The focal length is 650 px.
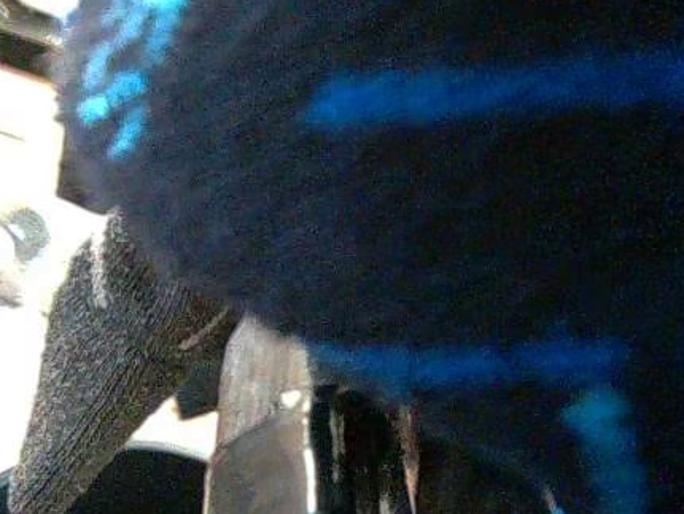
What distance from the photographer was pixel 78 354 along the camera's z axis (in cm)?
8.4

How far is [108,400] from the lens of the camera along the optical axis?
8.6 cm

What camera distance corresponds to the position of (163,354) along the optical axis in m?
0.080

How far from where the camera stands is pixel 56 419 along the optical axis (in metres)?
0.091

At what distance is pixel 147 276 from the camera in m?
0.073

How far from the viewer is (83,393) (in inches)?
3.41

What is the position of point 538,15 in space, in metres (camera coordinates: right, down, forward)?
(0.014, -0.018, 0.045)

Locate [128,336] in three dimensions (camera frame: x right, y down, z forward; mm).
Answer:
(-27, 10, 78)

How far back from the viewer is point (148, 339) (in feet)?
0.255

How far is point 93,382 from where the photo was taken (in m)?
0.085

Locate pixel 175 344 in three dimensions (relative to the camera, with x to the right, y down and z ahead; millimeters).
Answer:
(-21, 11, 79)

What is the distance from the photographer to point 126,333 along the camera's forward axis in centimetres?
7.8
